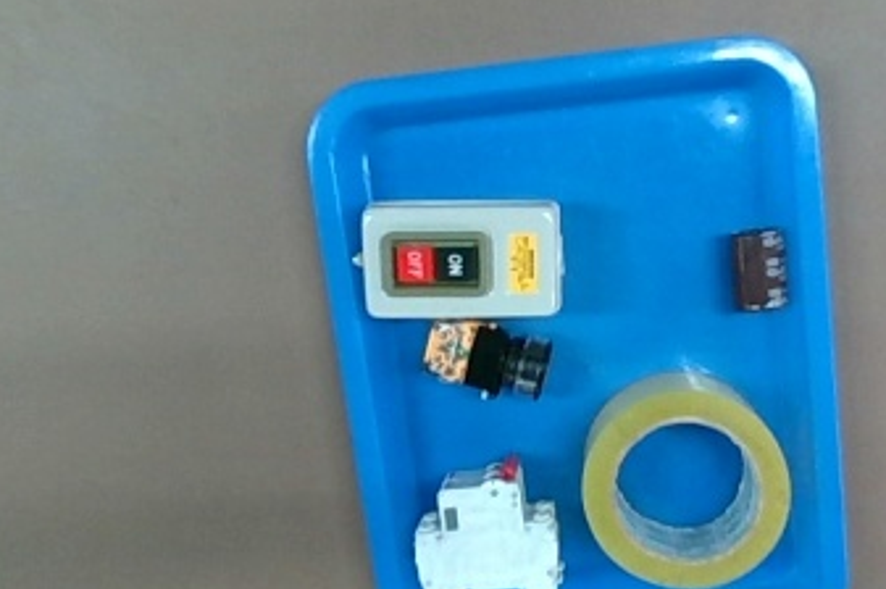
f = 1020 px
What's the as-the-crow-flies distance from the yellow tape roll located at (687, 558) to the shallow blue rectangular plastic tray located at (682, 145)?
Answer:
The 3D distance between the yellow tape roll located at (687, 558) and the shallow blue rectangular plastic tray located at (682, 145) comes to 22.5 cm.
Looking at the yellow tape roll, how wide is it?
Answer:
The estimated width of the yellow tape roll is 10.9 cm.
